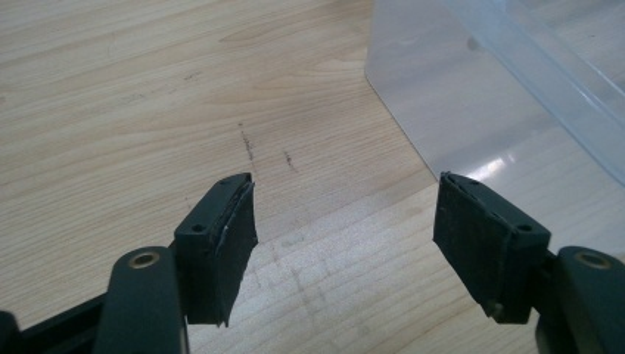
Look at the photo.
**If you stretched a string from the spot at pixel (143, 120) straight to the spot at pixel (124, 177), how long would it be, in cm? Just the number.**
4.3

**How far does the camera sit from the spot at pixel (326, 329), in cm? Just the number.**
15.5

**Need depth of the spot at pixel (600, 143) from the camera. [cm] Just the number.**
8.9

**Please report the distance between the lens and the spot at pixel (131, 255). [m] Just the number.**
0.069

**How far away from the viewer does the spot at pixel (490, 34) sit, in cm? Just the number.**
11.3

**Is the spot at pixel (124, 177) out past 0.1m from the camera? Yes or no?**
yes

